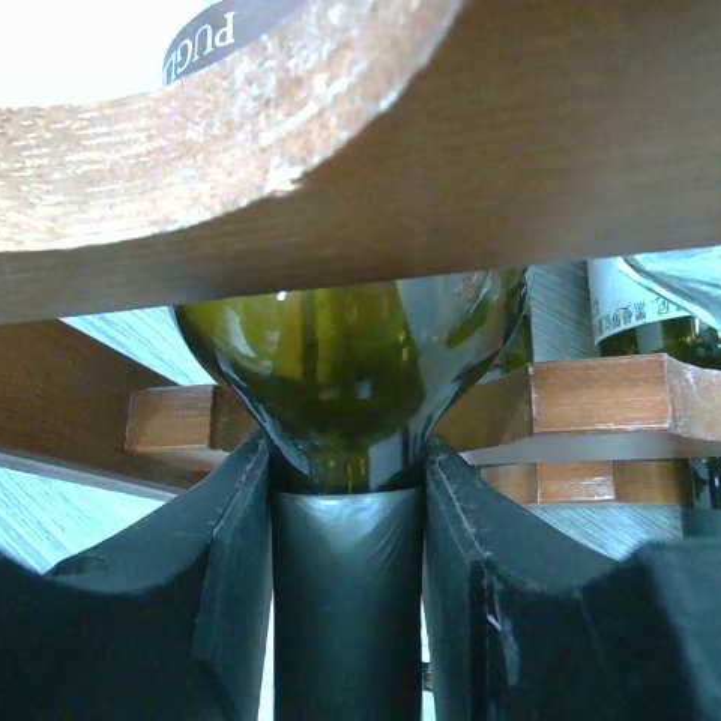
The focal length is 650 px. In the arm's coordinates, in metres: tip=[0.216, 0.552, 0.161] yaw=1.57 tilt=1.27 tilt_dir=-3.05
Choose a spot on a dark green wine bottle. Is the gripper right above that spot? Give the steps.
Dark green wine bottle: pixel (346, 361)
Going straight down, the gripper lands at: (345, 447)
Gap right in the image: about 0.017 m
Gap up in the image: about -0.003 m
Image right, in the arm's axes = (cos(yaw), sin(yaw)) = (cos(1.57), sin(1.57)) = (0.001, 1.000)
Image up, in the arm's axes = (-sin(yaw), cos(yaw)) = (-1.000, 0.001)
Move = gap right * image right + gap up * image up = 0.017 * (0.001, 1.000) + (-0.003) * (-1.000, 0.001) = (0.003, 0.017) m
Target = tip + move = (0.216, 0.552) + (0.003, 0.017) = (0.219, 0.569) m
Distance to move = sqrt(0.003^2 + 0.017^2) = 0.017 m
Lined up (within 0.02 m)? 0.017 < 0.02, so yes
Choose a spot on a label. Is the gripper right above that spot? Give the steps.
Label: pixel (630, 307)
Going straight down, the gripper lands at: (345, 447)
Gap right in the image: about 0.077 m
Gap up in the image: about 0.062 m
Image right, in the arm's axes = (cos(yaw), sin(yaw)) = (cos(1.57), sin(1.57)) = (0.001, 1.000)
Image up, in the arm's axes = (-sin(yaw), cos(yaw)) = (-1.000, 0.001)
Move = gap right * image right + gap up * image up = 0.077 * (0.001, 1.000) + 0.062 * (-1.000, 0.001) = (-0.062, 0.077) m
Target = tip + move = (0.216, 0.552) + (-0.062, 0.077) = (0.154, 0.629) m
Distance to move = sqrt((-0.062)^2 + 0.077^2) = 0.099 m
Lined up (within 0.02 m)? 0.099 >= 0.02, so no
